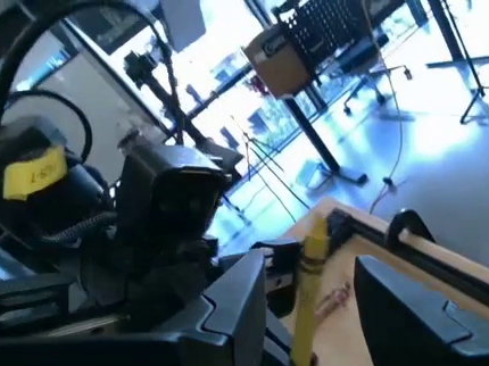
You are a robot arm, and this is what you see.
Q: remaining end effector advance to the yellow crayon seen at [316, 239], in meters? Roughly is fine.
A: 0.03 meters.
